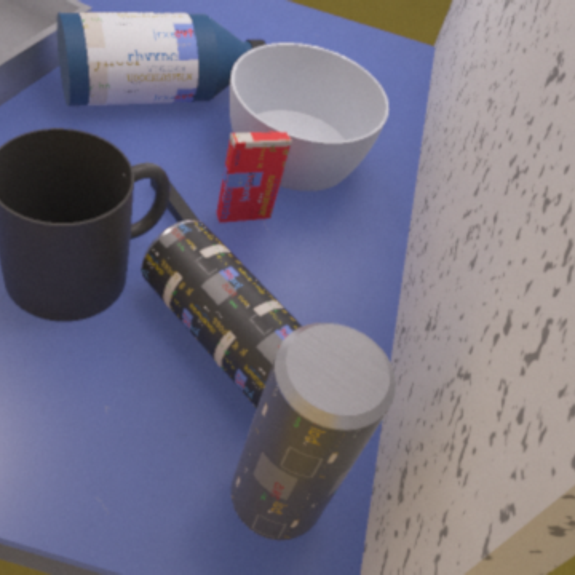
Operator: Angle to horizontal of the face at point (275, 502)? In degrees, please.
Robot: 90 degrees
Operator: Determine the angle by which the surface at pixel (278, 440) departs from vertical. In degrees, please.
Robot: 0 degrees
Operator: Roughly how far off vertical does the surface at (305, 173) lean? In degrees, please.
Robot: 14 degrees
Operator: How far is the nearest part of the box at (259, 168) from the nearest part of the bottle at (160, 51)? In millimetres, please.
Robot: 110 millimetres
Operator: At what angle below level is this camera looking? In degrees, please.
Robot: 49 degrees
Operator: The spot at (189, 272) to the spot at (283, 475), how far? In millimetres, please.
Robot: 150 millimetres
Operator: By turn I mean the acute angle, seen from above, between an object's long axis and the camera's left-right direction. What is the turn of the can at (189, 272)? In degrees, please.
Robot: 48 degrees
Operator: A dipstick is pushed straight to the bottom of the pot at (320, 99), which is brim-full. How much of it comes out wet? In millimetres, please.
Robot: 58 millimetres
